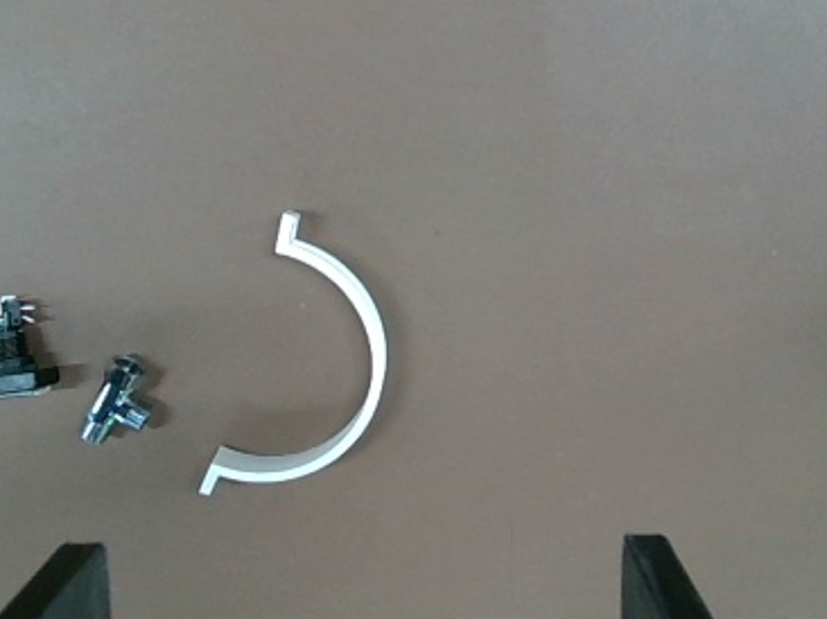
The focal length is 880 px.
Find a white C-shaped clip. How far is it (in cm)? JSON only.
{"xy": [233, 466], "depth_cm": 57.6}
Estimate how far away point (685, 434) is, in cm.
58.0
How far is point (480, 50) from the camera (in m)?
0.553
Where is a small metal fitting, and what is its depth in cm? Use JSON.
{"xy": [14, 376], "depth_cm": 56.2}
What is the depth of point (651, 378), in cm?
57.6
